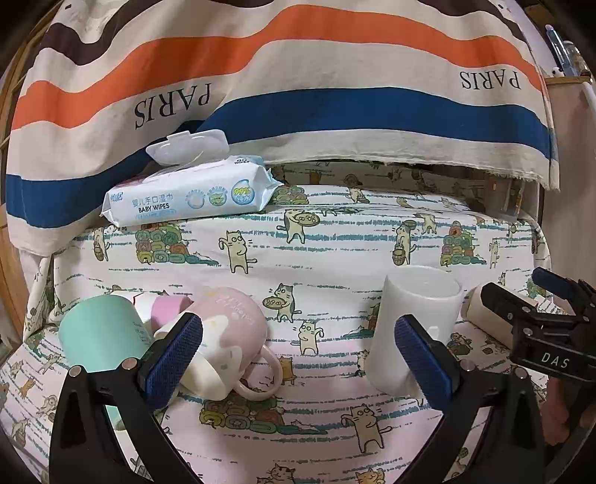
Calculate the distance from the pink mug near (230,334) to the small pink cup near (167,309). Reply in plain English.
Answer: Around 3.8 in.
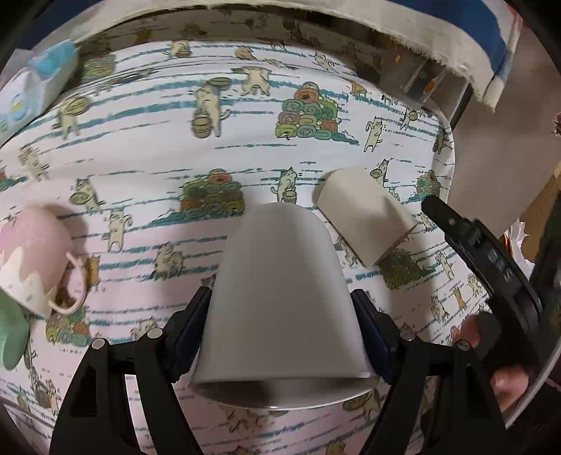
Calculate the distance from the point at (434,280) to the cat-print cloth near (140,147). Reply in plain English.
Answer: Around 15.1 in.
